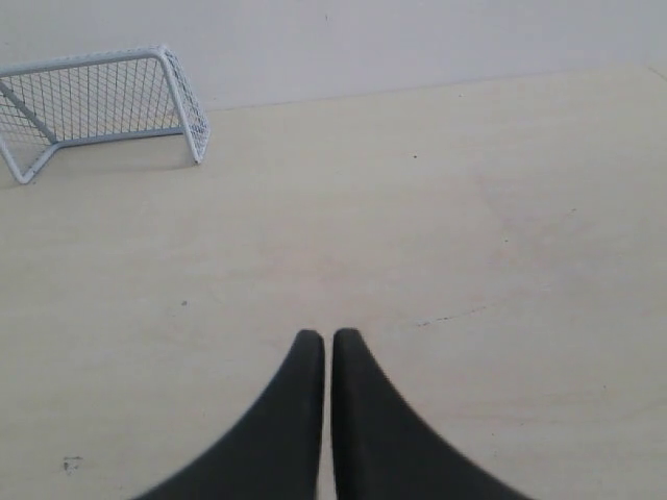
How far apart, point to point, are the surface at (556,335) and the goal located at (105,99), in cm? 57.6 centimeters
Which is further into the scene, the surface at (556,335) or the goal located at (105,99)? The goal located at (105,99)
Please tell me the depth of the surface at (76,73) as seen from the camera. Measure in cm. 61.4 centimeters
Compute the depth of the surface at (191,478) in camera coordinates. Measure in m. 0.062 meters
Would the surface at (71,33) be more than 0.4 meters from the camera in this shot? Yes
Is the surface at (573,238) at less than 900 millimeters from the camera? Yes
